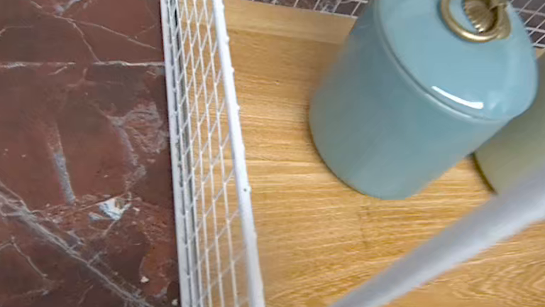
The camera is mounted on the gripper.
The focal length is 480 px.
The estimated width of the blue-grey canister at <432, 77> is 6.8 centimetres.
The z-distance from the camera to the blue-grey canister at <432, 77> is 17.4 centimetres.
